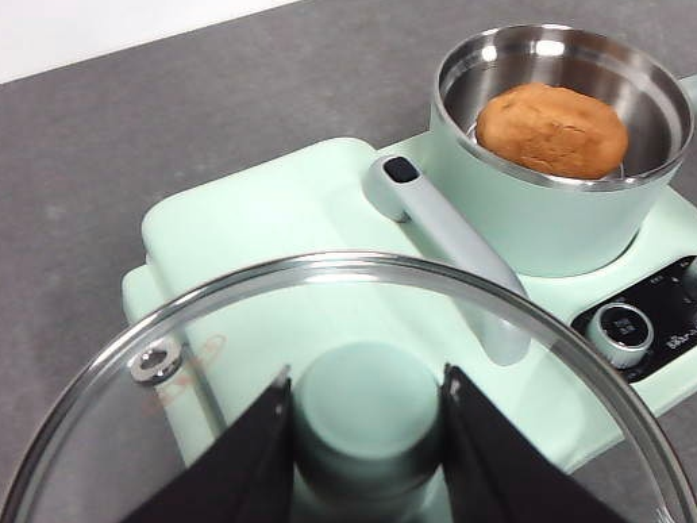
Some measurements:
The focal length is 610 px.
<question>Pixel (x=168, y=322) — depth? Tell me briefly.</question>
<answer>Roughly 17.8 centimetres from the viewpoint.</answer>
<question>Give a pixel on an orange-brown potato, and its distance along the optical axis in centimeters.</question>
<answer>(x=550, y=133), 36.3 centimetres</answer>
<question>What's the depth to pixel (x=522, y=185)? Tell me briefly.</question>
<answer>That's 33.9 centimetres.</answer>
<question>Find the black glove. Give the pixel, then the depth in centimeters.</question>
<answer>I can't answer that: there isn't a black glove in the photo.</answer>
